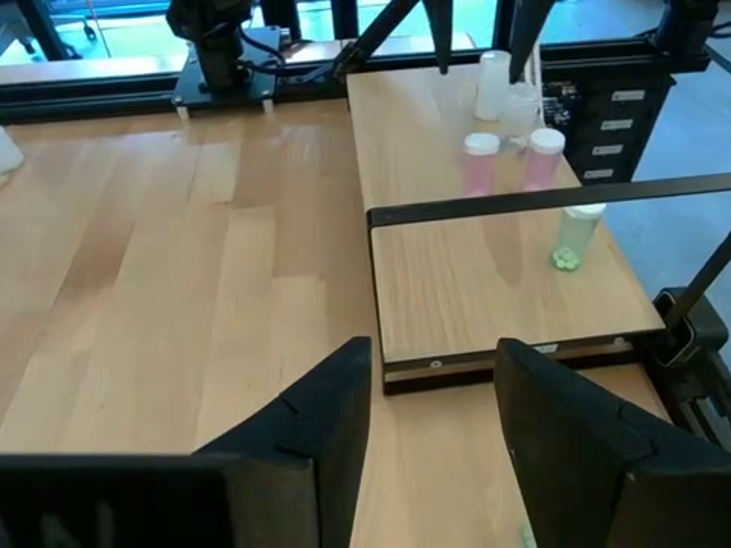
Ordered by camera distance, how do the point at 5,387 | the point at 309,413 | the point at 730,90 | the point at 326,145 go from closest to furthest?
1. the point at 309,413
2. the point at 5,387
3. the point at 326,145
4. the point at 730,90

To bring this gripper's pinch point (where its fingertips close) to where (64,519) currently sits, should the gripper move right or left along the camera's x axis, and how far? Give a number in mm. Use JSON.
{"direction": "left", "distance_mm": 38}

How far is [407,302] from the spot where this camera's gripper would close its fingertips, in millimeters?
252

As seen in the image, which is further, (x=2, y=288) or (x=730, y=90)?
(x=730, y=90)

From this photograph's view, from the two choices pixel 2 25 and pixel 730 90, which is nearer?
pixel 730 90

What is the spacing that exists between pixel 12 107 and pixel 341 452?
78.1 cm

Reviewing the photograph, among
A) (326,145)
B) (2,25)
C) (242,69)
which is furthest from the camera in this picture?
(2,25)

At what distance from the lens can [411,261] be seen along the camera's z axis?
388 millimetres

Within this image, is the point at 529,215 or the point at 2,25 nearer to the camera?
the point at 529,215

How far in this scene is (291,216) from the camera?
19.79 inches

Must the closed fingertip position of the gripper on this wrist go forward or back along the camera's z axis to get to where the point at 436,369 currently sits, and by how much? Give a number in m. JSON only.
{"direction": "forward", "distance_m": 0.227}

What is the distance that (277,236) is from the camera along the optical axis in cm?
48.4

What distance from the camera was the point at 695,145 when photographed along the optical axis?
1.970 meters

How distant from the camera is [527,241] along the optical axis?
0.395 metres

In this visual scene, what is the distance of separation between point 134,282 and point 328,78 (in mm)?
368

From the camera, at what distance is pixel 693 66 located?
2.156 ft

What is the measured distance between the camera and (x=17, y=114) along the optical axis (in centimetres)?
65.3

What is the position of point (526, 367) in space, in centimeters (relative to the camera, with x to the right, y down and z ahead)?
(2.8, 1.6, 8.5)

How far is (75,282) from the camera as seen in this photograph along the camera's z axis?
0.458 meters

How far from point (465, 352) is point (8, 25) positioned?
11.472 ft

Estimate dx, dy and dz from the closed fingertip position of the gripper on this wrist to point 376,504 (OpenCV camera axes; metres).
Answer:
(-0.008, 0.126, 0.201)

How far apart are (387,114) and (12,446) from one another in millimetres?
441

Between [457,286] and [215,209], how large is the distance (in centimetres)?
28.1

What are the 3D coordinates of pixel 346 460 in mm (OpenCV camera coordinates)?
(-3, 29, 77)

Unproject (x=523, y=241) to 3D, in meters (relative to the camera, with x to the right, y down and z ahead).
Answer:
(0.129, -0.027, 0.396)

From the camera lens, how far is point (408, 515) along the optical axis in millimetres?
304

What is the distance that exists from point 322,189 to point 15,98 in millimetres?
472
